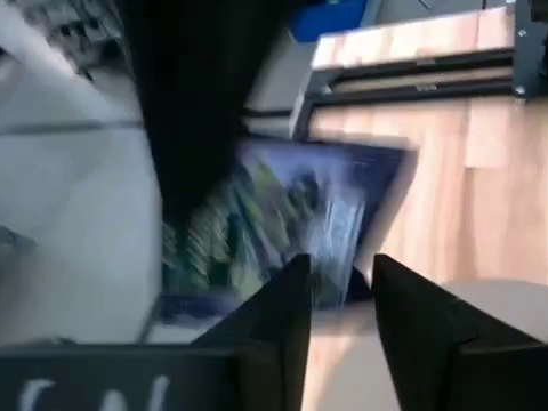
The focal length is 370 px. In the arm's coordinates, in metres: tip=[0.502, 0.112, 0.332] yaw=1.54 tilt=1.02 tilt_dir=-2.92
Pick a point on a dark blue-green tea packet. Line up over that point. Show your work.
Dark blue-green tea packet: at (283, 217)
Spot straight below the gripper: below the image
Offset right in the image ≈ -0.014 m
Offset up in the image ≈ 0.016 m
Image right, in the arm's axes = (cos(yaw), sin(yaw)) = (cos(1.54), sin(1.54)) = (0.031, 1.000)
Image up, in the arm's axes = (-sin(yaw), cos(yaw)) = (-1.000, 0.031)
Move = offset right × image right + offset up × image up = -0.014 × (0.031, 1.000) + 0.016 × (-1.000, 0.031) = (-0.016, -0.014) m
New position = tip + move = (0.502, 0.112) + (-0.016, -0.014) = (0.486, 0.098) m
Length of the move = √((-0.016)² + (-0.014)²) = 0.021 m
Lined up already (within 0.02 m)? 0.021 ≥ 0.02, so no
